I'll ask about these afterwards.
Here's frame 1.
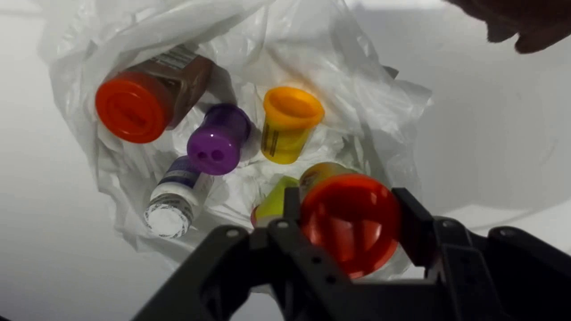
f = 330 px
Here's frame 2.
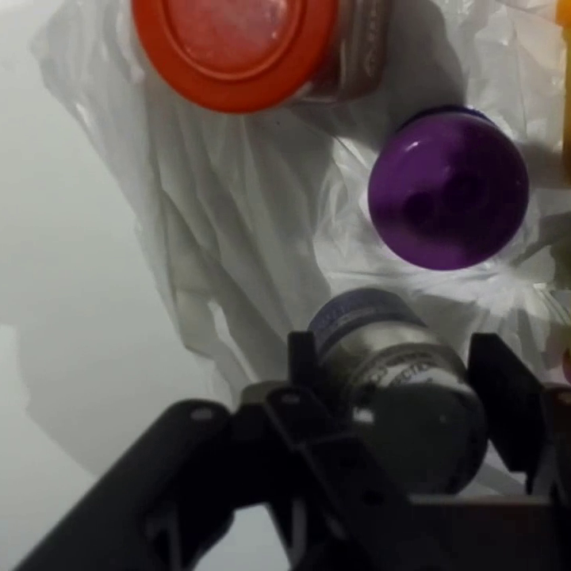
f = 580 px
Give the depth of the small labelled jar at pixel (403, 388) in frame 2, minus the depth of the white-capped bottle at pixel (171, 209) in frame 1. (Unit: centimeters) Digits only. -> -14.0
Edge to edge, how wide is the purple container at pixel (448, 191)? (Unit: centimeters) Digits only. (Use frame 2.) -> 4.5
